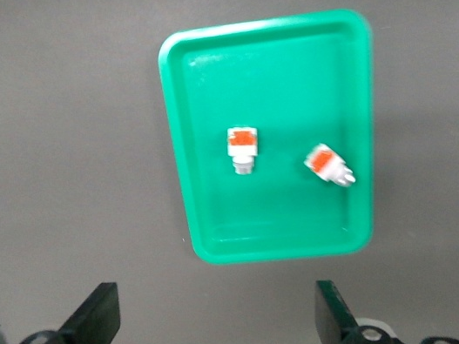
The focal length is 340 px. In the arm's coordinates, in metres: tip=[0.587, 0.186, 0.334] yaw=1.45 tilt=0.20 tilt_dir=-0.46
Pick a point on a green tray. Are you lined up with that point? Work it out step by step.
Green tray: pixel (290, 77)
Where the gripper would land: (247, 159)
Error right in the image ≈ 0.059 m
Error up in the image ≈ 0.107 m
Image right, in the arm's axes = (cos(yaw), sin(yaw)) = (cos(1.45), sin(1.45)) = (0.121, 0.993)
Image up, in the arm's axes = (-sin(yaw), cos(yaw)) = (-0.993, 0.121)
Move = error right · image right + error up · image up = 0.059 · (0.121, 0.993) + 0.107 · (-0.993, 0.121) = (-0.099, 0.072) m
Target = tip + move = (0.587, 0.186) + (-0.099, 0.072) = (0.488, 0.258) m
Length of the move = √((-0.099)² + 0.072²) = 0.122 m
Lined up (within 0.02 m)? 0.122 ≥ 0.02, so no
